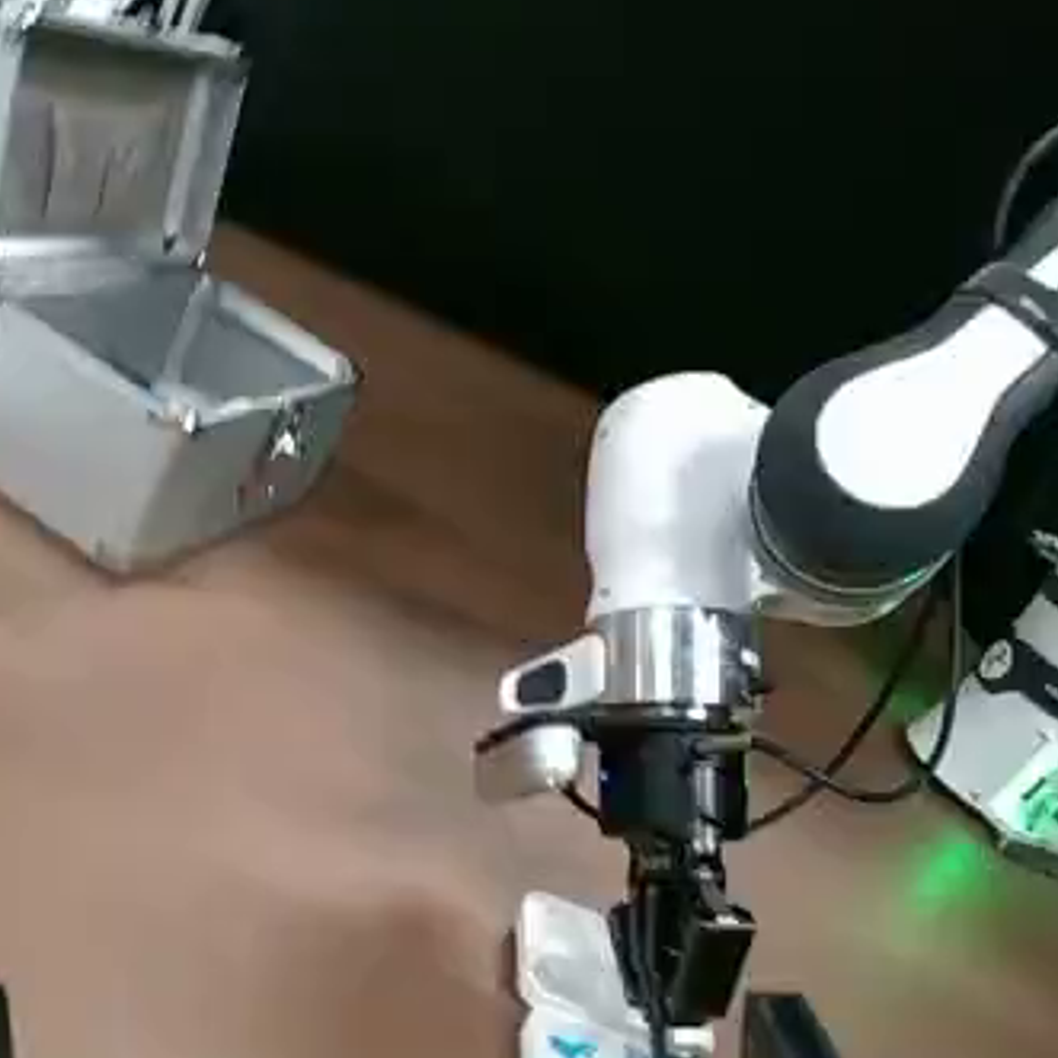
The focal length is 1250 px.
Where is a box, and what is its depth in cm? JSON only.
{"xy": [142, 404], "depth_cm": 72.8}
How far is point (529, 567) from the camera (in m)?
1.093
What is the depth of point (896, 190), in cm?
150.1
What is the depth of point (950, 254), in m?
1.528
